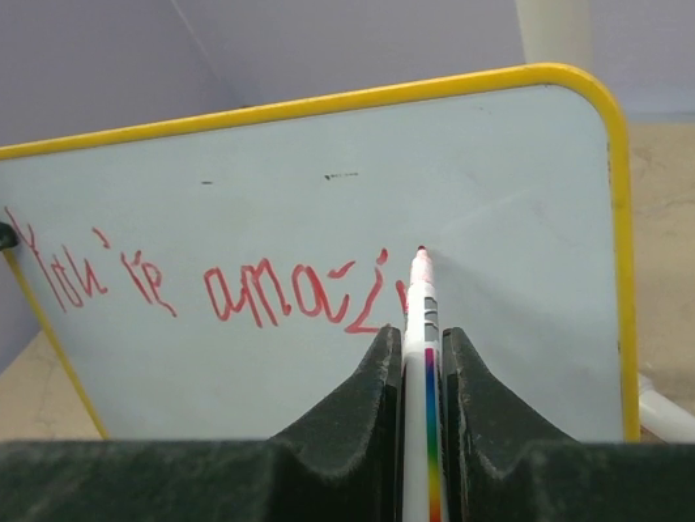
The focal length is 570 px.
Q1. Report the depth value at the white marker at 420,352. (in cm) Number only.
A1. 13.7

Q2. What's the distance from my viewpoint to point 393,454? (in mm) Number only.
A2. 96

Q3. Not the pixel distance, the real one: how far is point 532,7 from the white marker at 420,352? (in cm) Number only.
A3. 13.1

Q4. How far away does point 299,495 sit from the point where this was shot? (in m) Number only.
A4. 0.043

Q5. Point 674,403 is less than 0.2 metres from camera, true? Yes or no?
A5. No.

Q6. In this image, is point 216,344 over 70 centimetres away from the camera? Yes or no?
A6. No.

